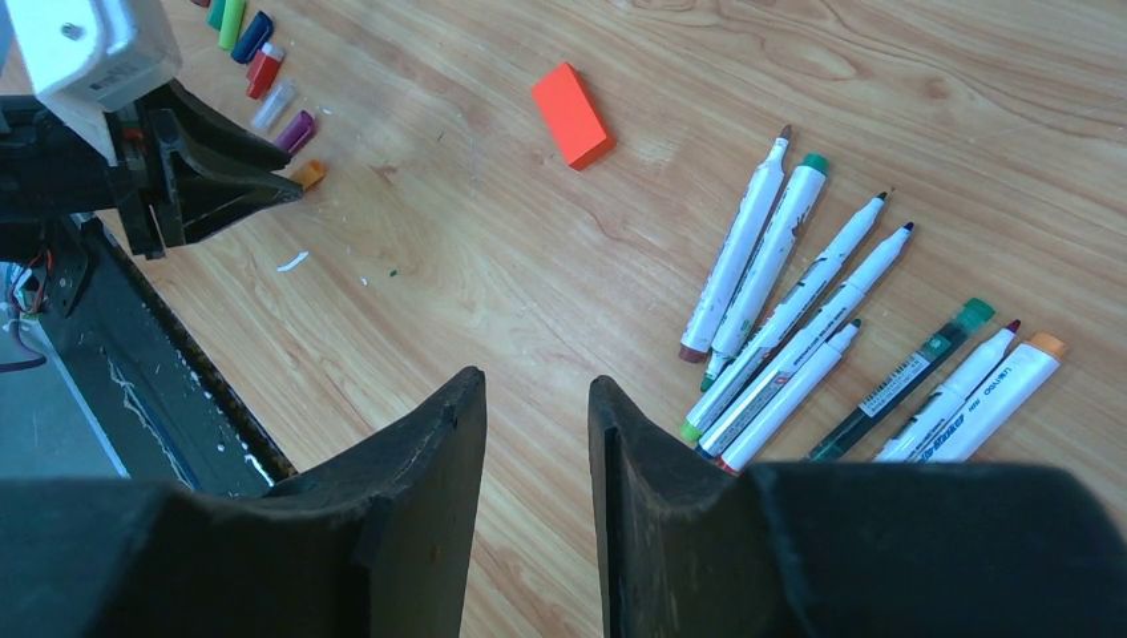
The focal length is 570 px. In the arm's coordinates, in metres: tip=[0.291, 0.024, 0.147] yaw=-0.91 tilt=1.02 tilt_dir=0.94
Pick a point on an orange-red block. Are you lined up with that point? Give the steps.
Orange-red block: pixel (573, 120)
Going straight down, the gripper lands at: (667, 374)
Gap right in the picture: about -0.042 m
Gap up in the picture: about 0.127 m
Picture right, in the arm's axes = (cos(yaw), sin(yaw)) = (cos(-0.91), sin(-0.91)) = (0.614, -0.790)
Picture up, in the arm's axes = (-sin(yaw), cos(yaw)) = (0.790, 0.614)
Move = gap right * picture right + gap up * picture up = -0.042 * (0.614, -0.790) + 0.127 * (0.790, 0.614) = (0.075, 0.111) m
New position = tip + move = (0.291, 0.024) + (0.075, 0.111) = (0.366, 0.135) m
Distance to move = sqrt(0.075^2 + 0.111^2) = 0.134 m
Lined up (within 0.02 m)? 0.134 >= 0.02, so no
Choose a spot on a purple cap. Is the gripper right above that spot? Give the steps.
Purple cap: pixel (299, 132)
Going straight down, the gripper lands at: (667, 374)
Gap right in the picture: about -0.251 m
Gap up in the picture: about 0.166 m
Picture right, in the arm's axes = (cos(yaw), sin(yaw)) = (cos(-0.91), sin(-0.91)) = (0.614, -0.790)
Picture up, in the arm's axes = (-sin(yaw), cos(yaw)) = (0.790, 0.614)
Move = gap right * picture right + gap up * picture up = -0.251 * (0.614, -0.790) + 0.166 * (0.790, 0.614) = (-0.023, 0.300) m
New position = tip + move = (0.291, 0.024) + (-0.023, 0.300) = (0.268, 0.324) m
Distance to move = sqrt((-0.023)^2 + 0.300^2) = 0.301 m
Lined up (within 0.02 m)? 0.301 >= 0.02, so no
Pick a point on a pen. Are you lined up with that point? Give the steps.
Pen: pixel (764, 182)
Going straight down, the gripper lands at: (667, 374)
Gap right in the picture: about 0.049 m
Gap up in the picture: about 0.082 m
Picture right, in the arm's axes = (cos(yaw), sin(yaw)) = (cos(-0.91), sin(-0.91)) = (0.614, -0.790)
Picture up, in the arm's axes = (-sin(yaw), cos(yaw)) = (0.790, 0.614)
Move = gap right * picture right + gap up * picture up = 0.049 * (0.614, -0.790) + 0.082 * (0.790, 0.614) = (0.095, 0.012) m
New position = tip + move = (0.291, 0.024) + (0.095, 0.012) = (0.386, 0.036) m
Distance to move = sqrt(0.095^2 + 0.012^2) = 0.096 m
Lined up (within 0.02 m)? 0.096 >= 0.02, so no
